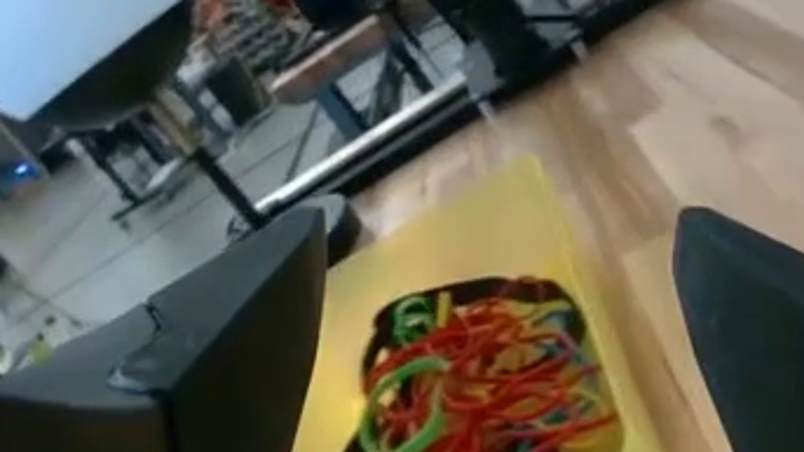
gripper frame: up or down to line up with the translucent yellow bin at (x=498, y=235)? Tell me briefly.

Go down.

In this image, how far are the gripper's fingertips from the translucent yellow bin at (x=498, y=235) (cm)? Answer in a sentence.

The gap from the gripper tips to the translucent yellow bin is around 35.3 centimetres.

